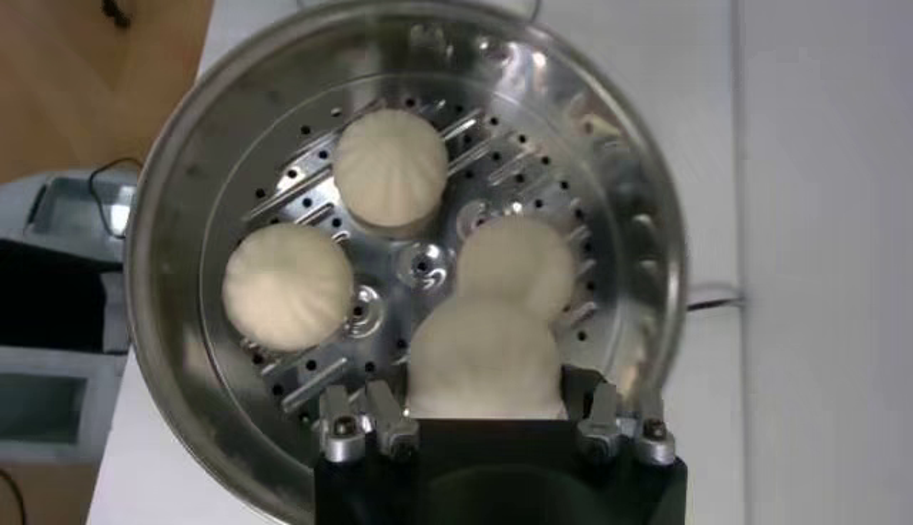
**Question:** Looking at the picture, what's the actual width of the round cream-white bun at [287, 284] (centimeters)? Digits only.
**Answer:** 7.2

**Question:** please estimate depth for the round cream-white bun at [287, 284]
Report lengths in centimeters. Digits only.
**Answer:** 25.8

